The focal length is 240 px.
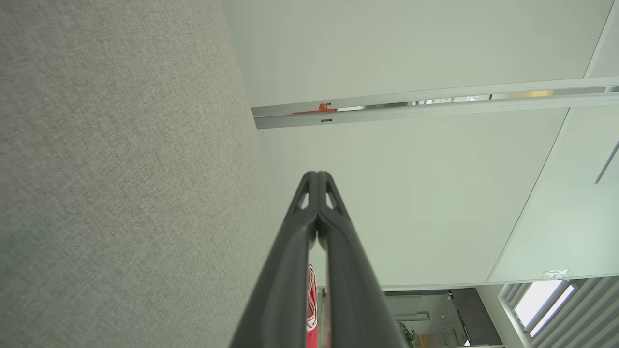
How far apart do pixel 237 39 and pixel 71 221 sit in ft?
2.094

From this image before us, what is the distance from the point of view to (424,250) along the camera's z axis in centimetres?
103.4

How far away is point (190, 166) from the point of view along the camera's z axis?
8.94 inches

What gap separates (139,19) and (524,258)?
1.486 m

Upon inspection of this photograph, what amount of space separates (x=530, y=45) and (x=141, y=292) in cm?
91.4

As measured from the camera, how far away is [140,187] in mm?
170

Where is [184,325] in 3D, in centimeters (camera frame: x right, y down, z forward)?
(-11.4, 14.5, 20.7)

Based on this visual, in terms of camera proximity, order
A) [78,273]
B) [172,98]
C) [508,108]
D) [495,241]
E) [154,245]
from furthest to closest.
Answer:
[495,241], [508,108], [172,98], [154,245], [78,273]

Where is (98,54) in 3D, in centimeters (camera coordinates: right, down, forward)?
(-13.6, -7.2, 14.4)

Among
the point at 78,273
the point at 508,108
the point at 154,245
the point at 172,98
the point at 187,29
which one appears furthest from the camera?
the point at 508,108

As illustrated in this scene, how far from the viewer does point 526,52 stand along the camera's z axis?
0.592 meters

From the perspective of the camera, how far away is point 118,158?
15.5 cm

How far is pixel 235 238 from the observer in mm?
306

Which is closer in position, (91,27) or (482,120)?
(91,27)

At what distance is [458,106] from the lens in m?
0.686

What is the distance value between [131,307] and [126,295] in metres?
0.011

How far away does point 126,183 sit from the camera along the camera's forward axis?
160 millimetres

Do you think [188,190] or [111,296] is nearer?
[111,296]

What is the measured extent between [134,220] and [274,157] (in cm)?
67.3

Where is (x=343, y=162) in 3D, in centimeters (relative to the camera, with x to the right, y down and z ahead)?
(12.0, -1.4, 82.1)

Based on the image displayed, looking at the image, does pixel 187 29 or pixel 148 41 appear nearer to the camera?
pixel 148 41

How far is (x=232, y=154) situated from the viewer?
31.4 cm

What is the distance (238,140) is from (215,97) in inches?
2.85
